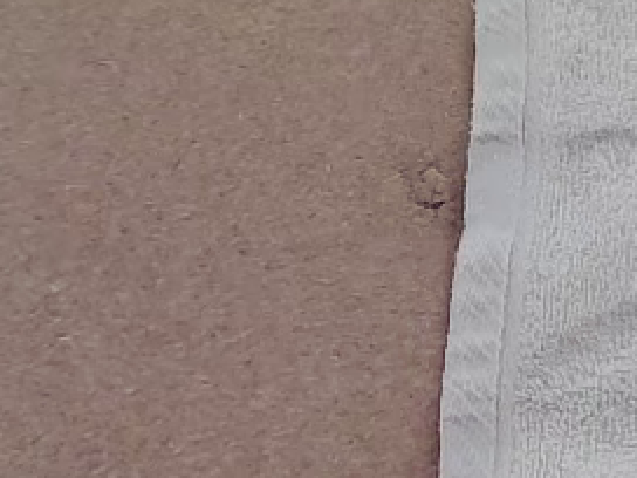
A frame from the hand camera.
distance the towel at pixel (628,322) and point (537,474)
roughly 4.6cm
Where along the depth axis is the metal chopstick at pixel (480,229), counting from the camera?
No metal chopstick in view, so I can't say.
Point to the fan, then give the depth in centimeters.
The camera can't see the fan from here.
